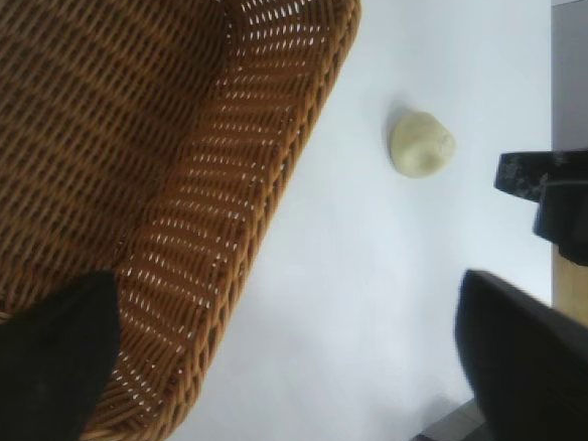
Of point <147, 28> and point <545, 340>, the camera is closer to point <545, 340>.
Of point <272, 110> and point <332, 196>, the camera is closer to point <272, 110>.
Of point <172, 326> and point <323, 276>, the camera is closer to point <172, 326>.
